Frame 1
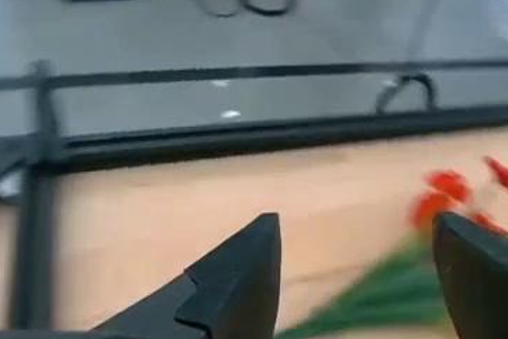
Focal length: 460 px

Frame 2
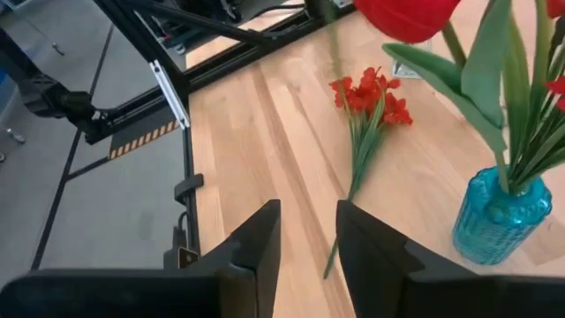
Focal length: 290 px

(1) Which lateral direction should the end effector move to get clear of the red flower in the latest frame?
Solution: Left.
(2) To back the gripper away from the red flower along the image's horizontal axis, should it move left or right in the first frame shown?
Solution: Left.
